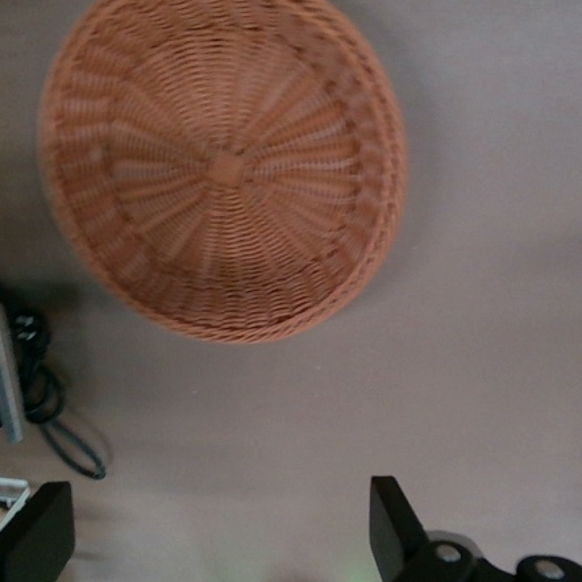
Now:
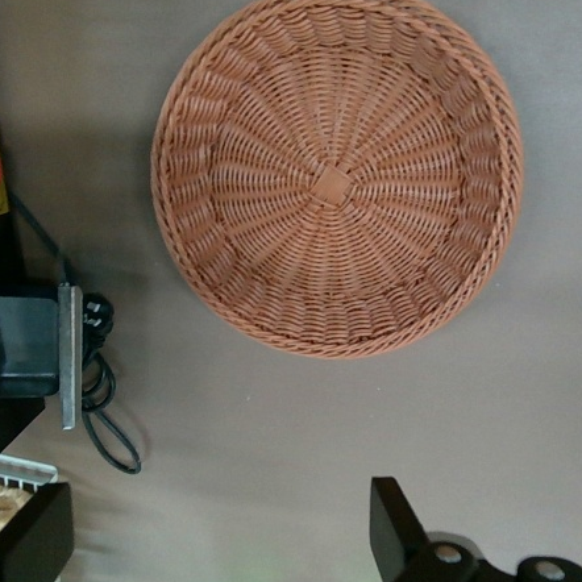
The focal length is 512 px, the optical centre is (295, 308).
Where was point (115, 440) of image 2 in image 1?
[75, 448]
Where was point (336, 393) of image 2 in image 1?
[278, 376]
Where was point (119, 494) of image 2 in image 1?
[92, 500]
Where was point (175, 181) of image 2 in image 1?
[72, 186]
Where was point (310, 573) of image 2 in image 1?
[289, 558]
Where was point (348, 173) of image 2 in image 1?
[240, 154]
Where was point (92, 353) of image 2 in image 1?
[36, 366]
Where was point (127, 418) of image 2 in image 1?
[83, 425]
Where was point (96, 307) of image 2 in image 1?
[28, 320]
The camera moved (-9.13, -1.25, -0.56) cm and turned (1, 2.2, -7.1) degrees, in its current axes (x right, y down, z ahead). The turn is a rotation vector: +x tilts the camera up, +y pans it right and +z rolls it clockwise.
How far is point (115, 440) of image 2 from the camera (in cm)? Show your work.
In image 1: (75, 448)
Lens distortion: small
Without the rotation = (75, 448) rotated by (-1, -2.2, 7.1) degrees = (34, 430)
Shift in x = 34 - 115 = -81 px
Pixels from centre = 34 - 295 = -261 px
Depth = (focal length × move right - pixels from centre × move ahead) / shift = (512 × (-9.13) - (-261) × (-0.56)) / (-81) = (-4674.56 - 146.16) / (-81) = -4820.72 / (-81) = 59.5 cm
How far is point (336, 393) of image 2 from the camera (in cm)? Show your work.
In image 1: (278, 376)
Lens distortion: small
Without the rotation = (278, 376) rotated by (-1, -2.2, 7.1) degrees = (249, 381)
Shift in x = 249 - 336 = -87 px
Pixels from centre = 249 - 295 = -46 px
Depth = (focal length × move right - pixels from centre × move ahead) / shift = (512 × (-9.13) - (-46) × (-0.56)) / (-87) = (-4674.56 - 25.76) / (-87) = -4700.32 / (-87) = 54.0 cm
